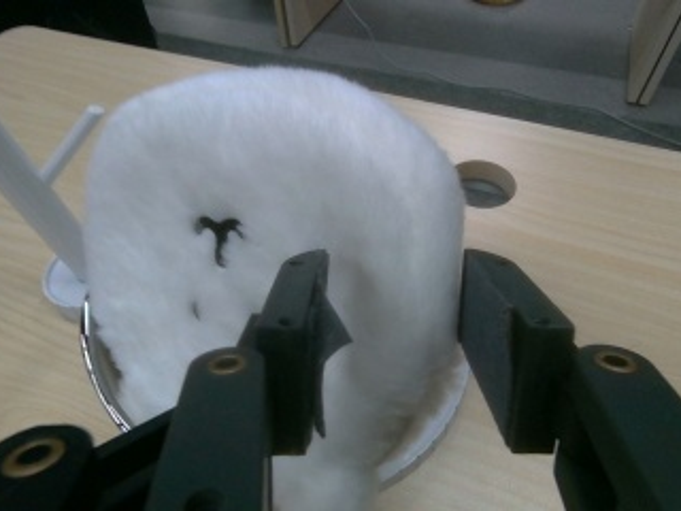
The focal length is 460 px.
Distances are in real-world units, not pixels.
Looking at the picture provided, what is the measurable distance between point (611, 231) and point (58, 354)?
0.35 m

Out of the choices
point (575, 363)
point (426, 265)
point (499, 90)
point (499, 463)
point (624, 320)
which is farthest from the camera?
point (499, 90)

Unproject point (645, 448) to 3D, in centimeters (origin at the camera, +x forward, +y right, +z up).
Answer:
(5.0, 3.4, -2.2)

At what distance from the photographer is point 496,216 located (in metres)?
0.31

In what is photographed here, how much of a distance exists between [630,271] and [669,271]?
2.3 cm

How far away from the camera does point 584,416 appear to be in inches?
2.40

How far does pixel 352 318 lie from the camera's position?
0.10m

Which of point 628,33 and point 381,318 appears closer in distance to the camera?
point 381,318

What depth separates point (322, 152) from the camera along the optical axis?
0.375ft

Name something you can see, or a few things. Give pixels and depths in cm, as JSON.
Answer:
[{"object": "bowl", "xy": [435, 424], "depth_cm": 21.6}]

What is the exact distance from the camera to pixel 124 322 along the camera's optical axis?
0.17 metres

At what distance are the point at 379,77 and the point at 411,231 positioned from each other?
1.59 m

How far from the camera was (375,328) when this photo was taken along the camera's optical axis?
0.353 feet

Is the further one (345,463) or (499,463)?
(499,463)

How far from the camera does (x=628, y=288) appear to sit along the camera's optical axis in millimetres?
270

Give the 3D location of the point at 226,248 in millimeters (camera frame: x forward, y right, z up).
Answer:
(144, -35, 2)

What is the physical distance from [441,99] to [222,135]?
1.48 meters

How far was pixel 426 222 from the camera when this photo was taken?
0.343 ft
